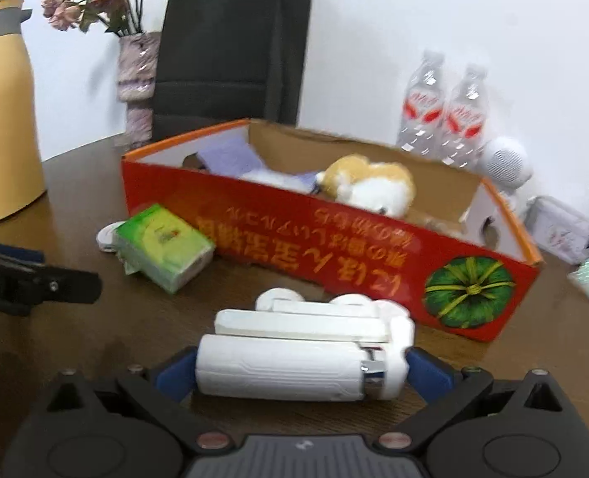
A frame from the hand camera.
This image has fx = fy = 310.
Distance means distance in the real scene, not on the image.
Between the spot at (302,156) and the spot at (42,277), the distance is 35.0 centimetres.
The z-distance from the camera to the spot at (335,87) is 48.2 centimetres.
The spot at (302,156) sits 41.3 centimetres from the camera.
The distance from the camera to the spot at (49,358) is 13.6 centimetres.
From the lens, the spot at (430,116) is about 38.6 centimetres away.
